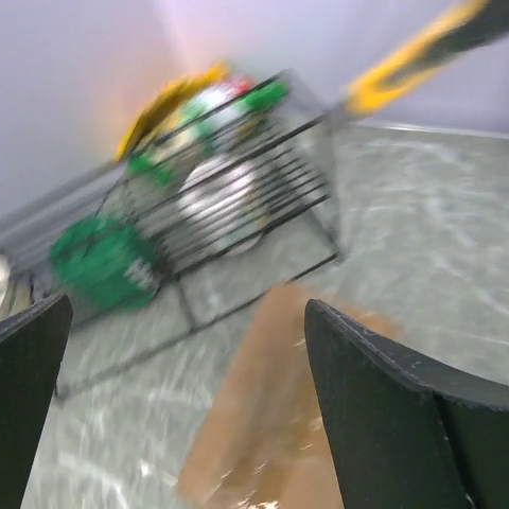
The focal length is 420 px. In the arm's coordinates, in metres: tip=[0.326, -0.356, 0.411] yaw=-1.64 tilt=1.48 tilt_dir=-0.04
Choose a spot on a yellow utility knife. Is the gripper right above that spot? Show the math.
Yellow utility knife: pixel (473, 23)
Spot straight below the gripper: (270, 415)
Error right in the image ≈ 0.148 m
Error up in the image ≈ 0.157 m
Image right, in the arm's axes = (cos(yaw), sin(yaw)) = (cos(-1.64), sin(-1.64)) = (-0.069, -0.998)
Image up, in the arm's axes = (-sin(yaw), cos(yaw)) = (0.998, -0.069)
Move = error right · image right + error up · image up = 0.148 · (-0.069, -0.998) + 0.157 · (0.998, -0.069) = (0.146, -0.159) m
Goal = tip + move = (0.326, -0.356) + (0.146, -0.159) = (0.472, -0.515) m
Length of the move = √(0.146² + (-0.159)²) = 0.216 m
Lined up (within 0.02 m)? 0.216 ≥ 0.02, so no
